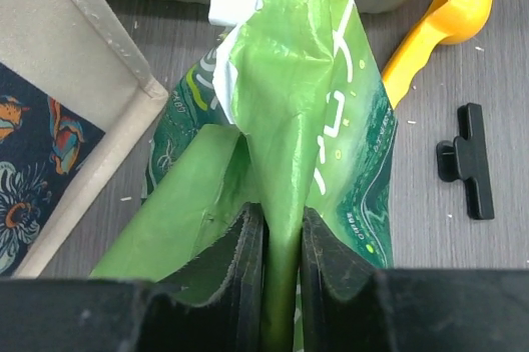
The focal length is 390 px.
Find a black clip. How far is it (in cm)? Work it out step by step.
Pixel: (463, 161)
Opposite edges: (438, 166), (487, 160)
Size in the image = sqrt((487 - 438)^2 + (166 - 160)^2) = 49 px
True size: about 4.2 cm
Depth = focal length * true size / size in the image = 390 * 4.2 / 49 = 33.4 cm
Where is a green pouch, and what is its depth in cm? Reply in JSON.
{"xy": [292, 89], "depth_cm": 12.5}
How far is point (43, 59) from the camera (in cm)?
18.1
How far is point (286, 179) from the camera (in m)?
0.12
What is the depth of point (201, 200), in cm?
13.6
